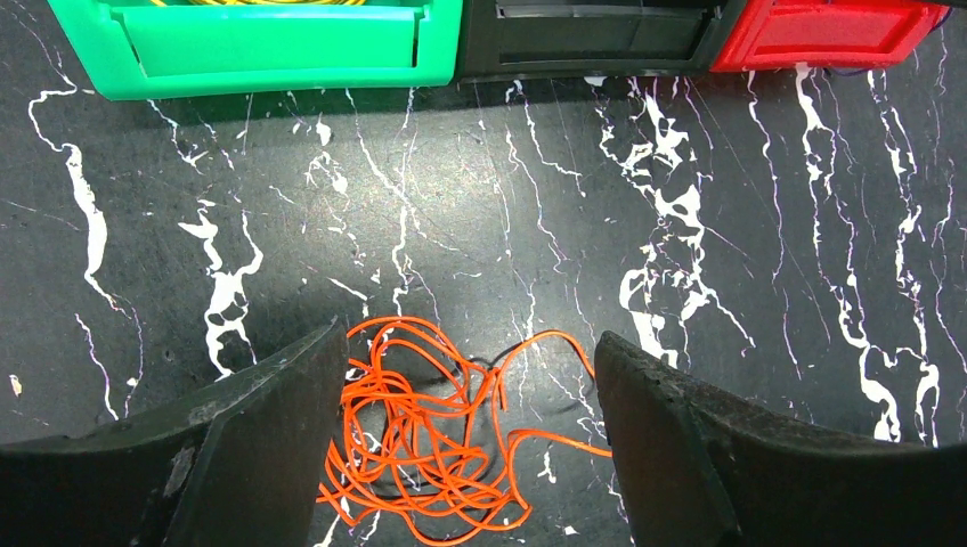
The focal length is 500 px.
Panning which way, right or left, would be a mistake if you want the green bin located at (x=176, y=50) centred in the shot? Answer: right
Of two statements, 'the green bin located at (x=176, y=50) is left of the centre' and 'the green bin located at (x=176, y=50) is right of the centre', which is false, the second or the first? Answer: the second
